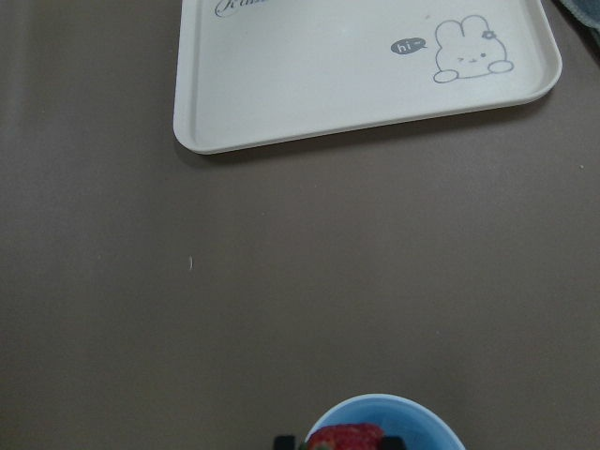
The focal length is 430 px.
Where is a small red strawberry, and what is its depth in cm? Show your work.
Location: (361, 436)
Endpoints: (310, 436), (382, 436)
Apparent size = 382 - 310 = 72 px
True size ≈ 2.7 cm
Distance from the camera = focal length * true size / apparent size = 430 * 2.7 / 72 = 16.1 cm
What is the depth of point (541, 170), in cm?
29.9
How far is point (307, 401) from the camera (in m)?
0.28
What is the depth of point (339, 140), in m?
0.34
